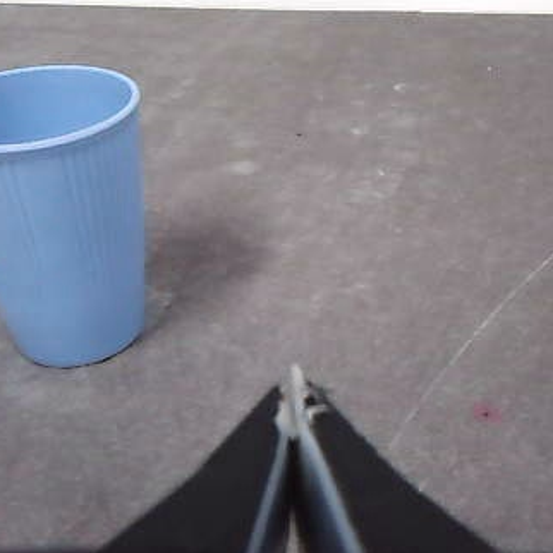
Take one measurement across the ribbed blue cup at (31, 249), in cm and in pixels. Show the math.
Actual size ≈ 11.9 cm
Edge pixels: (23, 70), (36, 361)
Apparent size = √((36 − 23)² + (361 − 70)²) = 291 px
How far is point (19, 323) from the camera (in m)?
0.313
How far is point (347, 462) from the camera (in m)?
0.100
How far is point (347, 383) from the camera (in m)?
0.313
